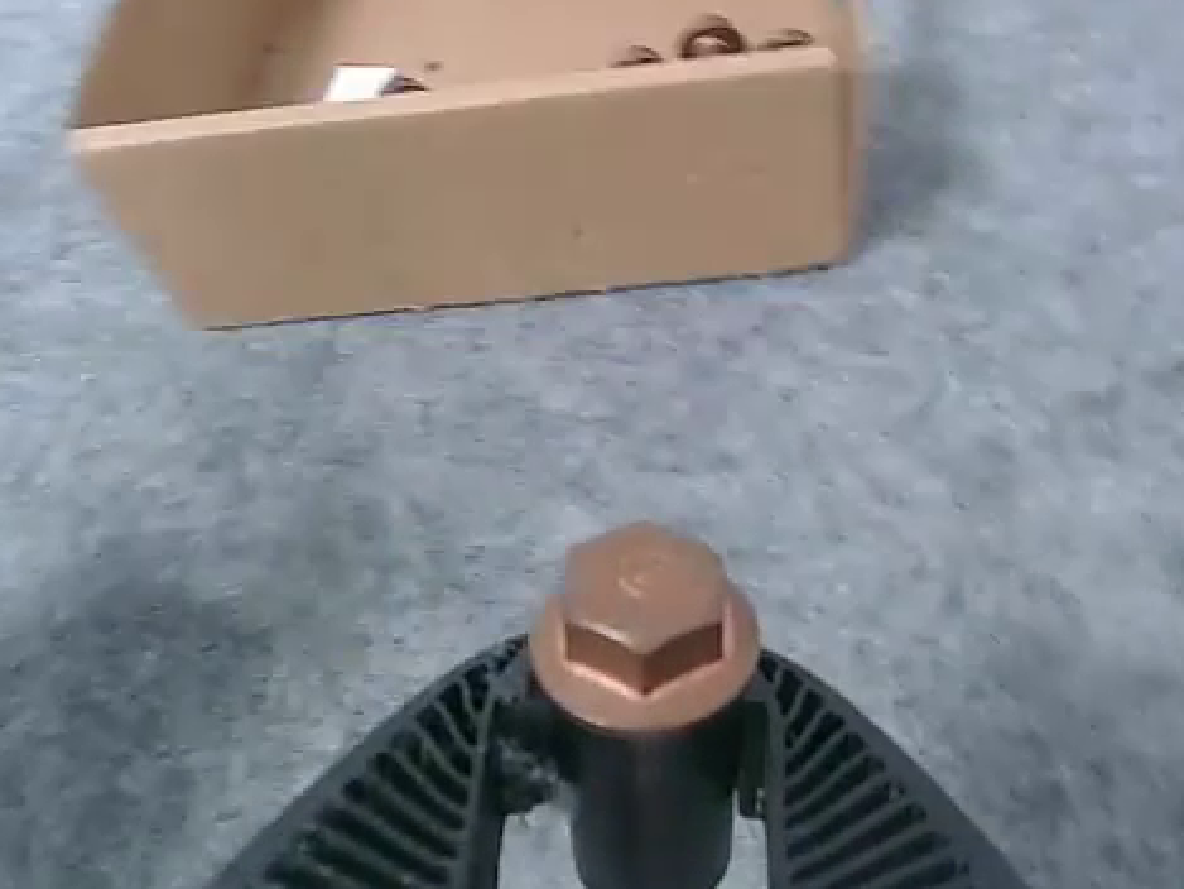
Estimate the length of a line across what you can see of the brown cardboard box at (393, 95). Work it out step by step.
Real span ≈ 19.0 cm
Opposite edges: (82, 95), (857, 95)
Span in the image = 857 − 82 = 775 px
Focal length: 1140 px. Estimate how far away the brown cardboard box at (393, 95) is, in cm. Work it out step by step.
Depth = focal length × real span / span in the image = 1140 × 19.0 / 775 = 27.9 cm
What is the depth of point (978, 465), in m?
0.266
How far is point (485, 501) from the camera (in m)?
0.277
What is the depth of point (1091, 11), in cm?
35.0
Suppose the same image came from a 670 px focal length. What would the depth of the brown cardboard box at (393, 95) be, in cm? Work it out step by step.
Depth = focal length × real span / span in the image = 670 × 19.0 / 775 = 16.4 cm
